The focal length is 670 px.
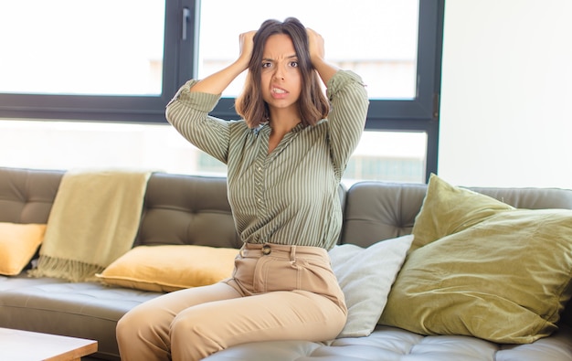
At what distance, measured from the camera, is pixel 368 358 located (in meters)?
1.55

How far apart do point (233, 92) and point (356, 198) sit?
0.99m

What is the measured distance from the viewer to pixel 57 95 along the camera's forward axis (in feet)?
11.1

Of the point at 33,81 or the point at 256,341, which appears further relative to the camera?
the point at 33,81

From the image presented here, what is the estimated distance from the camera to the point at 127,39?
3428 millimetres

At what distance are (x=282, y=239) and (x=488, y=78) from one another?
4.39 feet

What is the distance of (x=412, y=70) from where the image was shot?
2.92m

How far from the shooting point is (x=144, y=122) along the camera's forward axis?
325 centimetres

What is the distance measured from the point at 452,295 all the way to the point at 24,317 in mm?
1404

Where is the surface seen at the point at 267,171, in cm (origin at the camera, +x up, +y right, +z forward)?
(2, -5, 184)

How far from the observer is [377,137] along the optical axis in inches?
117

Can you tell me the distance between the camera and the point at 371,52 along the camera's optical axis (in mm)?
2990

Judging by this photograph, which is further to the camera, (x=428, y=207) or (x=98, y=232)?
(x=98, y=232)

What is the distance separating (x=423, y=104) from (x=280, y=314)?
1.50m

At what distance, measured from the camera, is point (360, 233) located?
241 cm

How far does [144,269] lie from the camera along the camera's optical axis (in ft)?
8.02

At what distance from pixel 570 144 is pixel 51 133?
97.5 inches

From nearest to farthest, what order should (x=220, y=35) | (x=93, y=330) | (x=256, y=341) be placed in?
(x=256, y=341) → (x=93, y=330) → (x=220, y=35)

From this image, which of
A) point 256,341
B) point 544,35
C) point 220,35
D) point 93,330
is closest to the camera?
point 256,341

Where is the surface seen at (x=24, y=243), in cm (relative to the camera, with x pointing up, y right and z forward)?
(-26, -108, 277)

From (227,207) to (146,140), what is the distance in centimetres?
85

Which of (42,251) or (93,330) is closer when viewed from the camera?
(93,330)

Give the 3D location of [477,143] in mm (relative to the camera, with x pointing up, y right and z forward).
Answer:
(146, 764, 2689)
